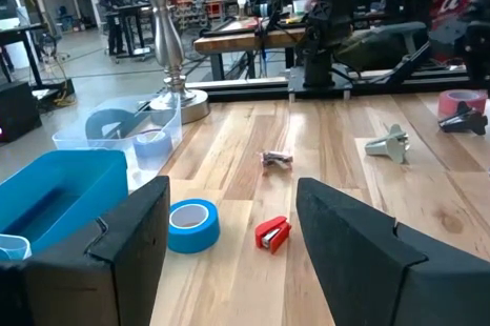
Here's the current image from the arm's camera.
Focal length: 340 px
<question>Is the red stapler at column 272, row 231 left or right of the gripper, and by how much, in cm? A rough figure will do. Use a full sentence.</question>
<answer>Taken left-right from the claw, the red stapler at column 272, row 231 is located 6 cm to the right.</answer>
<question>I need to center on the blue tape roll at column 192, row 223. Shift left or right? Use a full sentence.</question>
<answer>To grasp the blue tape roll at column 192, row 223, the jaws have to slide left.</answer>
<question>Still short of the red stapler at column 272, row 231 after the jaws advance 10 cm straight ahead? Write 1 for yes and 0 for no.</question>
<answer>1</answer>
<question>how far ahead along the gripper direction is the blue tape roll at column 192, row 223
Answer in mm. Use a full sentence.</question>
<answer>Ignoring sideways offset, the blue tape roll at column 192, row 223 is ahead of the fingertips along the gripper's axis by 222 mm.</answer>
